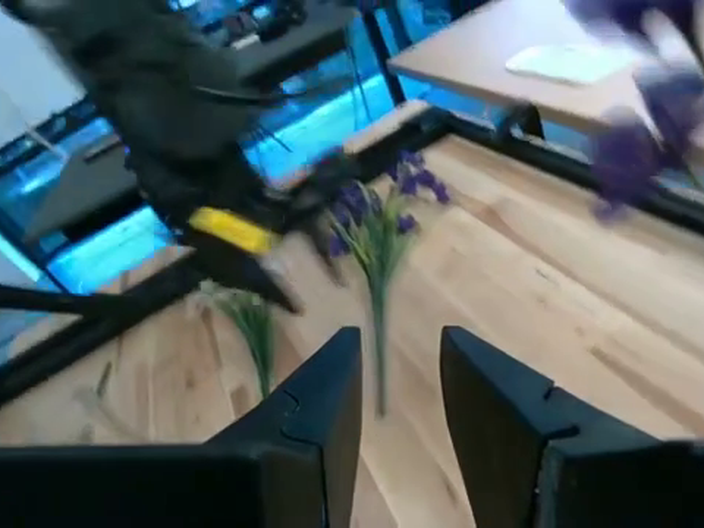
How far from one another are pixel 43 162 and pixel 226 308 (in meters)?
2.619

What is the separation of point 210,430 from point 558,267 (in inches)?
13.58

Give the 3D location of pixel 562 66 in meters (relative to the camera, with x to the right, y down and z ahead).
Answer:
(0.323, -0.303, 0.720)

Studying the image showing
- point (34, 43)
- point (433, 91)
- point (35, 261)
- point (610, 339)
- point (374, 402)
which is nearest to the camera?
point (610, 339)

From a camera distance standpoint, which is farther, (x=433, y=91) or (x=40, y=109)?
(x=40, y=109)

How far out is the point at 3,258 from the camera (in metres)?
2.750

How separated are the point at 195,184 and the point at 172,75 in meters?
0.072

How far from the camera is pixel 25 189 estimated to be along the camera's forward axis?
8.643 ft

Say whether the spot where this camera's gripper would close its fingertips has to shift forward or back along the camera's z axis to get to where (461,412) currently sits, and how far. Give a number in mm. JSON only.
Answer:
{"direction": "back", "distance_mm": 20}

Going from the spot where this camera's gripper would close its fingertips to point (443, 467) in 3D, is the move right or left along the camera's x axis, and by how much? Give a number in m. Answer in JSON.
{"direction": "right", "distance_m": 0.049}

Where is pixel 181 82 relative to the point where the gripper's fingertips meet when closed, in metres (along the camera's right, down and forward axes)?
(-0.119, -0.132, 0.189)

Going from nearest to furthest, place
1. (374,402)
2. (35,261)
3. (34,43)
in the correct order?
1. (374,402)
2. (34,43)
3. (35,261)

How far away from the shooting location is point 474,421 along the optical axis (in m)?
0.082

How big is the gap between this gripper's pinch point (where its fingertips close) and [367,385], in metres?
0.304

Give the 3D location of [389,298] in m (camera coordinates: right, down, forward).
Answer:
(0.038, 0.034, 0.473)

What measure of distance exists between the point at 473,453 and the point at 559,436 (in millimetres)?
27

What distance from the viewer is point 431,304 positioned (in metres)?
0.443

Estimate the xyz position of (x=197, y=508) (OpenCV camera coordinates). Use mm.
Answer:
(-12, 18, 36)

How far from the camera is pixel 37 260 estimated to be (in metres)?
2.841

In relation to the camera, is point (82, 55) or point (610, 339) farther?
point (610, 339)

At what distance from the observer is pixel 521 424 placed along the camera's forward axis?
64mm

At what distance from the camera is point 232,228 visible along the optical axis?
327mm

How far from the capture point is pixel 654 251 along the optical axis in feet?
1.256

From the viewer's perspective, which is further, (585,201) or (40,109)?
(40,109)

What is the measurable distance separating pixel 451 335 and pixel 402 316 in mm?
351

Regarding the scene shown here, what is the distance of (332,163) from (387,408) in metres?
0.197

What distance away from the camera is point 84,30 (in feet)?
0.957
